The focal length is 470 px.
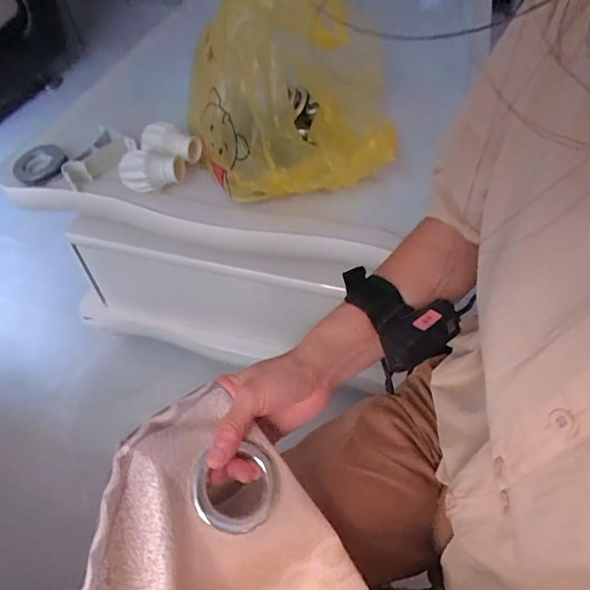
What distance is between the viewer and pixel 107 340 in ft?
3.215

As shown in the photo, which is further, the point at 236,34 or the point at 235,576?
the point at 236,34

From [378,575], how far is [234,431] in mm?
182

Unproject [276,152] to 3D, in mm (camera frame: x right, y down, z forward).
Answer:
(-22, -169, 559)

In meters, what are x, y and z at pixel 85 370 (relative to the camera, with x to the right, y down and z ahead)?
(-0.430, 0.155, 0.970)

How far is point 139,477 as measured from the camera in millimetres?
323

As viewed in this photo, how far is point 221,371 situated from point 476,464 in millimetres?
731

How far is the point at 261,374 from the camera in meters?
0.363

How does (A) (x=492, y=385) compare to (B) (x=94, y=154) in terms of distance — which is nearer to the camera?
(A) (x=492, y=385)

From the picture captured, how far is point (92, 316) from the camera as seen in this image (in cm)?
95.7

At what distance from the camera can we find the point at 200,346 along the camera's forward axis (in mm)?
918

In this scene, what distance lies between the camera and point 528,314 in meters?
0.243

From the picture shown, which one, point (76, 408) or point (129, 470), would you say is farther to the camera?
point (76, 408)

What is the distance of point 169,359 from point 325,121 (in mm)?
583

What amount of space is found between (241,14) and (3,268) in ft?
3.178

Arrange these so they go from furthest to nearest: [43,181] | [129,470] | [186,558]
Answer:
1. [43,181]
2. [129,470]
3. [186,558]

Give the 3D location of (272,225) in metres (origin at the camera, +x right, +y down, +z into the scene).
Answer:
(-0.029, -0.091, 0.620)

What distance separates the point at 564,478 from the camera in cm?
23.1

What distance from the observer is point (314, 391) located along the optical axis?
37.3 cm

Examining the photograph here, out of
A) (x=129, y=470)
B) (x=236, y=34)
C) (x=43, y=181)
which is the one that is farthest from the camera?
(x=43, y=181)

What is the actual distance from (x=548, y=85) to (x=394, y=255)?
200 mm

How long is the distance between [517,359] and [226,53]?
47.5 centimetres

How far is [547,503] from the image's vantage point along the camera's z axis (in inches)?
9.45
